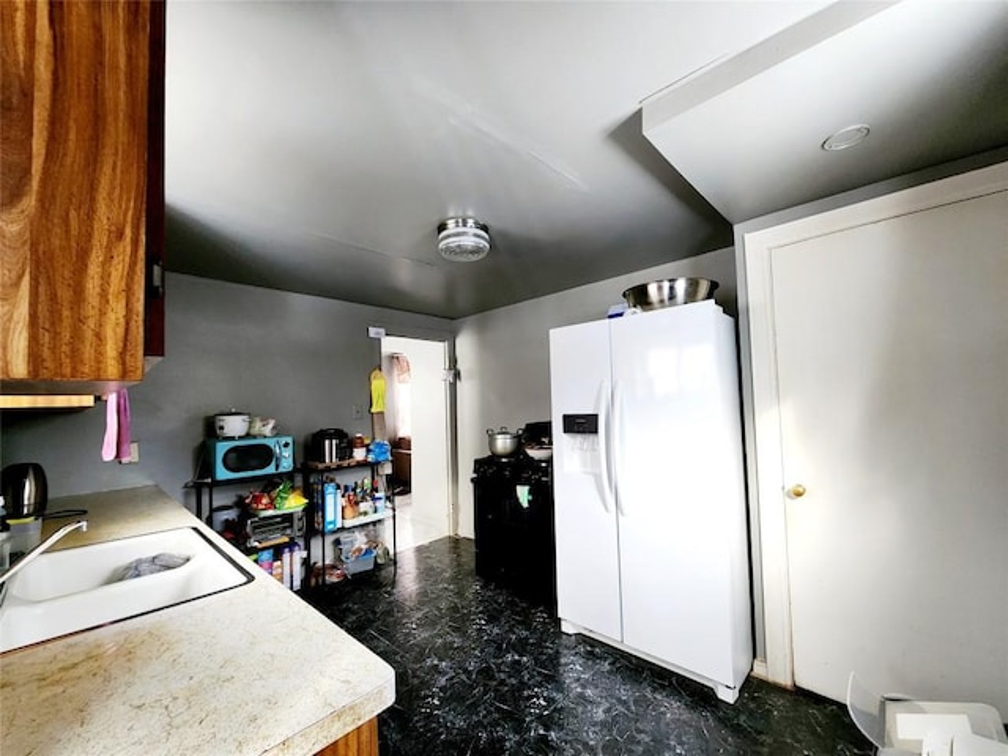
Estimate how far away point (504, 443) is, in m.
3.299
